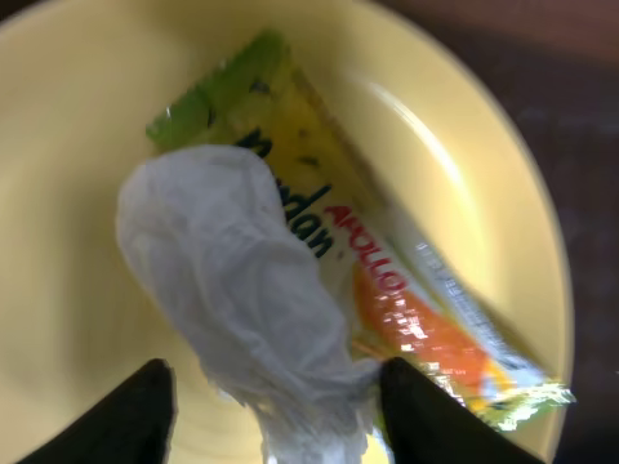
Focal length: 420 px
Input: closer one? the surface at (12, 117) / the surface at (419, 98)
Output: That would be the surface at (12, 117).
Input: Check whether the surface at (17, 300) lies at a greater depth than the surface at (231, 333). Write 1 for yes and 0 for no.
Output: 1
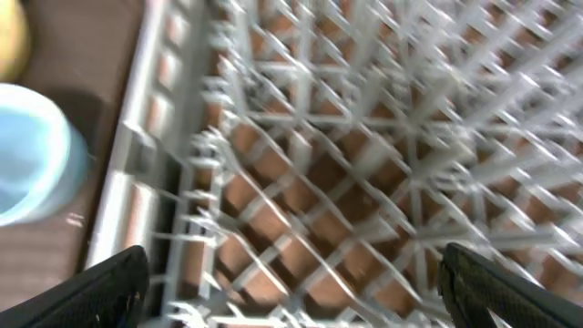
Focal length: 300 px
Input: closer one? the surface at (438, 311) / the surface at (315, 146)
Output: That would be the surface at (438, 311).
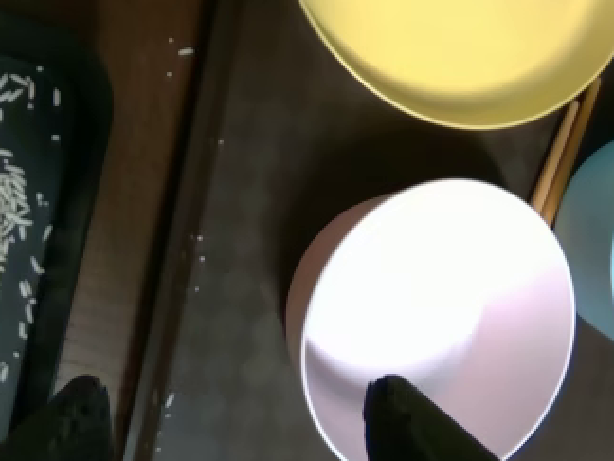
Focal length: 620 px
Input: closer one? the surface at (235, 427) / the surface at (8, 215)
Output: That would be the surface at (8, 215).
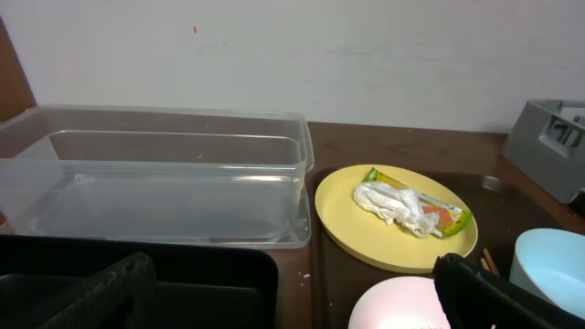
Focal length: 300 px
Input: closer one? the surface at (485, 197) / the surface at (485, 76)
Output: That would be the surface at (485, 197).
